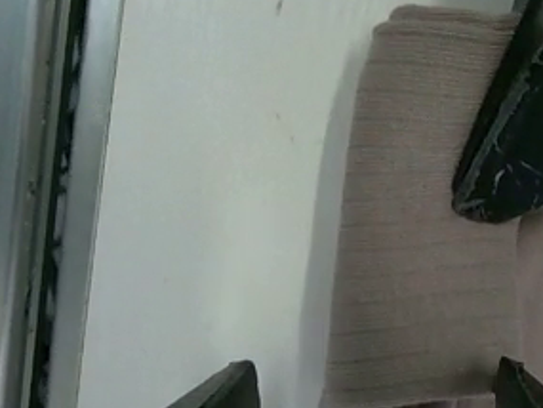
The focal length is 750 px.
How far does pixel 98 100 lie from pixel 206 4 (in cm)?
3.3

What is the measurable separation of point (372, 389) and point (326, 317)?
31mm

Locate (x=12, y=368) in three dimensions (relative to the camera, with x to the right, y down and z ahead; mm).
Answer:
(-62, 40, 189)

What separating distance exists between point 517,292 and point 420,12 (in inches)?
2.51

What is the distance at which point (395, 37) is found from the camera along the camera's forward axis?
0.519 feet

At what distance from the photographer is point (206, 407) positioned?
0.117 m

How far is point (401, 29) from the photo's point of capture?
6.21 inches

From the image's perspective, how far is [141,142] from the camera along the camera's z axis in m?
0.181

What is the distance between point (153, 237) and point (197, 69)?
0.040 metres

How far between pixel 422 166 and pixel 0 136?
0.094 metres

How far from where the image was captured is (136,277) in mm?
186

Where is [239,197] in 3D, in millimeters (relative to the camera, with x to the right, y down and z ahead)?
(-7, -1, 182)

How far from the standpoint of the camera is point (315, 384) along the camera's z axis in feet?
0.618

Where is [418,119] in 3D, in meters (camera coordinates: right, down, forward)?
(0.031, -0.018, 0.158)

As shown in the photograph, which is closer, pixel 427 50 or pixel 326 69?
pixel 427 50

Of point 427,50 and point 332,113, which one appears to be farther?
point 332,113

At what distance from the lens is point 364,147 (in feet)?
0.527

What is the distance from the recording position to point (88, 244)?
18.6cm

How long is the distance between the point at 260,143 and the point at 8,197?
5.8 cm

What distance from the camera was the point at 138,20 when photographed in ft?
0.581
